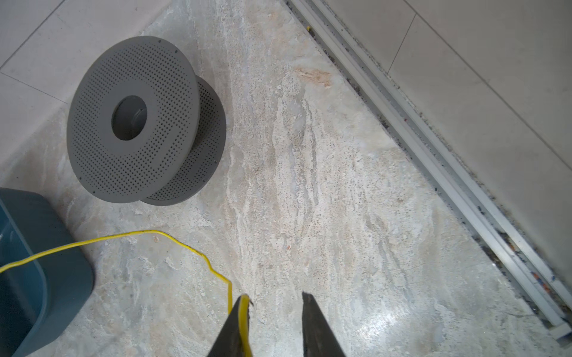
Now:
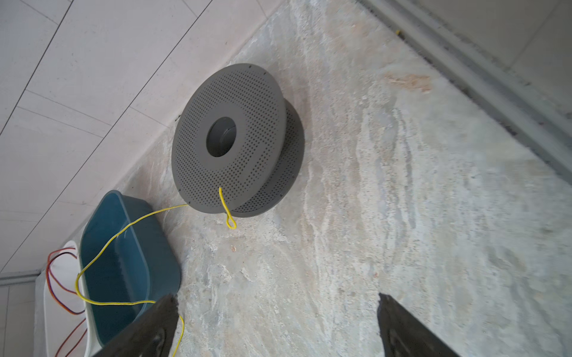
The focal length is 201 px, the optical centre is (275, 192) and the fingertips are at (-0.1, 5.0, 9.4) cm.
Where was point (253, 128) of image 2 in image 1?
[165, 110]
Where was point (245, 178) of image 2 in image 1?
[159, 164]
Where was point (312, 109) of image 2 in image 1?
[232, 95]
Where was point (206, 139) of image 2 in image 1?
[111, 120]
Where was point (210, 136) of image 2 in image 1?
[117, 116]
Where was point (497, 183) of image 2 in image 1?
[373, 165]
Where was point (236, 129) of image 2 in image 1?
[147, 110]
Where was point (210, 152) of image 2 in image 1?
[117, 135]
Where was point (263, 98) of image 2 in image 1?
[175, 79]
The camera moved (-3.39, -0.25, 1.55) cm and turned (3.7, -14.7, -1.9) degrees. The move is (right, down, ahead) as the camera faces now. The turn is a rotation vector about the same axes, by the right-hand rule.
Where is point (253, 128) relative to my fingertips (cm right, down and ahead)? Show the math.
In image 1: (165, 110)
Lens distortion: small
Corrected for the turn = (165, 110) rotated by (-3.7, 14.7, 1.9) degrees = (229, 129)
Shift in x = 229 - 253 = -24 px
Pixels from centre = 229 - 275 = -46 px
Depth = (focal length · move right - pixels from centre · move ahead) / shift = (201 · (-3.39) - (-46) · 1.55) / (-24) = (-681.39 - (-71.3)) / (-24) = -610.09 / (-24) = 25.4 cm
Right of the camera ≈ -2.8 cm
Down from the camera ≈ -7.6 cm
From the fingertips = (right, down, depth) - fingertips = (-2.8, -7.6, 25.4) - (-0.1, 5.0, 9.4) = (-2.7, -12.6, 16.0) cm
Between the fingers? no
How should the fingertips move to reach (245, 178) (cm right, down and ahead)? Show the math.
In image 1: (159, 164)
Lens distortion: small
Corrected for the turn = (159, 164) rotated by (-3.7, 14.7, 1.9) degrees = (221, 177)
Shift in x = 221 - 245 = -24 px
Pixels from centre = 221 - 275 = -54 px
Depth = (focal length · move right - pixels from centre · move ahead) / shift = (201 · (-3.39) - (-54) · 1.55) / (-24) = (-681.39 - (-83.7)) / (-24) = -597.69 / (-24) = 24.9 cm
Right of the camera ≈ -3.7 cm
Down from the camera ≈ -1.5 cm
From the fingertips = (right, down, depth) - fingertips = (-3.7, -1.5, 24.9) - (-0.1, 5.0, 9.4) = (-3.6, -6.5, 15.5) cm
Between the fingers? no
